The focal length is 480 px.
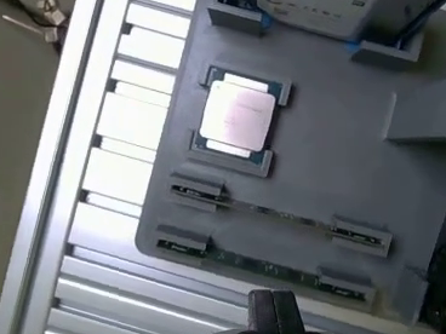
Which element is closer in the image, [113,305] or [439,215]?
[439,215]

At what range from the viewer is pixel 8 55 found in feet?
3.82

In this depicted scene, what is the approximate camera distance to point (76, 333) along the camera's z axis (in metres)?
0.34

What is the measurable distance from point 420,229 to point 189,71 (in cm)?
18.5

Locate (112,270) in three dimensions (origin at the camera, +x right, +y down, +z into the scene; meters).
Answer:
(-0.078, 0.073, 0.338)

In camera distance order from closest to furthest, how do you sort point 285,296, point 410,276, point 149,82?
point 285,296
point 410,276
point 149,82

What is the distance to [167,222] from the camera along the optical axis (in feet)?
1.06

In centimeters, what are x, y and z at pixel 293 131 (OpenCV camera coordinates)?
(4.7, -2.4, 31.6)

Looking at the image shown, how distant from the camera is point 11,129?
117.1 cm

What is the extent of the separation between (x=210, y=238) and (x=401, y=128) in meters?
0.14

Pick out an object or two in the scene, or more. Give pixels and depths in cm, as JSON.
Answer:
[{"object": "grey holder", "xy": [355, 155], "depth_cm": 31.3}, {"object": "processor", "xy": [236, 115], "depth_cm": 30.4}, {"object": "ram", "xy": [259, 265], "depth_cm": 31.0}, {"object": "slatted table", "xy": [97, 168], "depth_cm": 33.4}]

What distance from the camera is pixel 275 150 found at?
1.041 ft

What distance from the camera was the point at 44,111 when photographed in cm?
116.3

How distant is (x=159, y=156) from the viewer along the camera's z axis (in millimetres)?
324

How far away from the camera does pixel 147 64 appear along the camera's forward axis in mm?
330

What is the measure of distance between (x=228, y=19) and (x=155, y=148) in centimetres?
9.9

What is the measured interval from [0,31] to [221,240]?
1066 mm

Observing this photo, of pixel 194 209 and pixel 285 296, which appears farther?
pixel 194 209
